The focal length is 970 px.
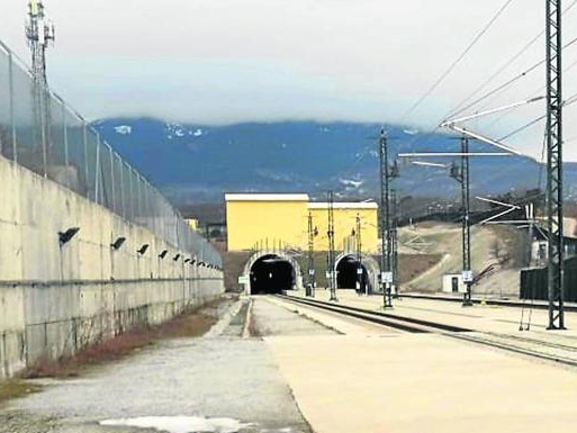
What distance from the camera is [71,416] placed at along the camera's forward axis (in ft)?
43.4

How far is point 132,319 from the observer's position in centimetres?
3649

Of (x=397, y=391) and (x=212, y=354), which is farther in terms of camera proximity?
(x=212, y=354)

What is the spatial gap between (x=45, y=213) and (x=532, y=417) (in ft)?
42.7

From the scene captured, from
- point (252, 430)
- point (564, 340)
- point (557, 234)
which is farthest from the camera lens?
point (557, 234)

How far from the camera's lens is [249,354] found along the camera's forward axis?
2544 cm

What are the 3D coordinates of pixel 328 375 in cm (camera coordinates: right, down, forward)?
(80, 313, 1910)

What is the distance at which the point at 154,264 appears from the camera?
46.2 meters

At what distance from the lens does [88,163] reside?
3025 cm

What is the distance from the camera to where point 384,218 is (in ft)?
251

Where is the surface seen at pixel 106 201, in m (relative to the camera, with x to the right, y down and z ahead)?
(-6.31, -0.51, 33.36)

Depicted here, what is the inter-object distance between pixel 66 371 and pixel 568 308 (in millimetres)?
39775

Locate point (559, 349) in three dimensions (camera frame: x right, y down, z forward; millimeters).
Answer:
(6990, 3424, 25111)

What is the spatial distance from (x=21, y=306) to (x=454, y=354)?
35.0 ft

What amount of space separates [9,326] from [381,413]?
26.2ft

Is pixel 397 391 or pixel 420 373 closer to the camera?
pixel 397 391

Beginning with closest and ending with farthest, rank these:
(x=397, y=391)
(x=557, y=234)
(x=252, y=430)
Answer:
(x=252, y=430) → (x=397, y=391) → (x=557, y=234)

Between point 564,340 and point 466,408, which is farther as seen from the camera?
point 564,340

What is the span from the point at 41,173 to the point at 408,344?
12108 millimetres

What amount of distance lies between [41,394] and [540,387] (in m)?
8.28

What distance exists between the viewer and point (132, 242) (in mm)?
38425

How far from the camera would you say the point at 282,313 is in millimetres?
62509

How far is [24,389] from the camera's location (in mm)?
16770
